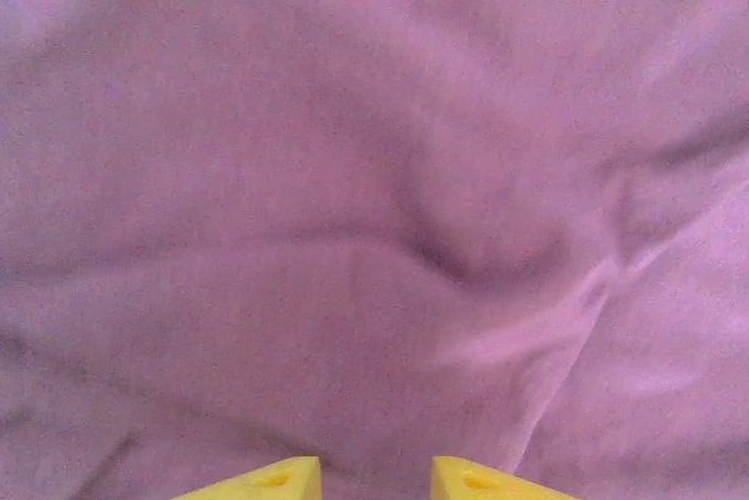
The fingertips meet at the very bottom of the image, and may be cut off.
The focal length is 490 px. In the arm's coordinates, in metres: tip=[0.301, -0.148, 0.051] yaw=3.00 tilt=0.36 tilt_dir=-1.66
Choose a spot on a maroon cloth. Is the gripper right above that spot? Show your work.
Maroon cloth: pixel (372, 236)
Going straight down, the gripper lands at: (377, 422)
Gap right in the picture ≈ -0.001 m
Gap up in the picture ≈ 0.048 m
Picture right, in the arm's axes = (cos(yaw), sin(yaw)) = (cos(3.00), sin(3.00)) = (-0.990, 0.141)
Picture up, in the arm's axes = (-sin(yaw), cos(yaw)) = (-0.141, -0.990)
Move = gap right · picture right + gap up · picture up = -0.001 · (-0.990, 0.141) + 0.048 · (-0.141, -0.990) = (-0.006, -0.048) m
Goal = tip + move = (0.301, -0.148) + (-0.006, -0.048) = (0.295, -0.196) m
Distance to move = √((-0.006)² + (-0.048)²) = 0.048 m
Lined up (within 0.02 m)? 0.048 ≥ 0.02, so no
